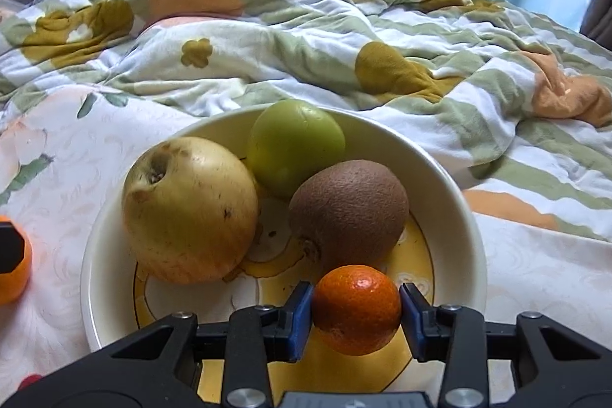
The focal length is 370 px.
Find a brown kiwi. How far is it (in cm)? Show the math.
Position in the image: (347, 214)
Opposite edges: (289, 219), (408, 208)
Size in pixels = sqrt((408 - 289)^2 + (219 - 208)^2) = 120 px
Real size: about 5.7 cm
Depth = focal length * real size / size in pixels = 370 * 5.7 / 120 = 17.6 cm
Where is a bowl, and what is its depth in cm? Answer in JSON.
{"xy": [438, 253], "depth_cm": 18.9}
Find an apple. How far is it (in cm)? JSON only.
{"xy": [189, 196], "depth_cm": 14.3}
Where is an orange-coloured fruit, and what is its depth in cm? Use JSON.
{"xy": [355, 306], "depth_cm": 12.0}
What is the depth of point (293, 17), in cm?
70.6
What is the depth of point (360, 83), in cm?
57.7
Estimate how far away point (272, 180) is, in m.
0.19
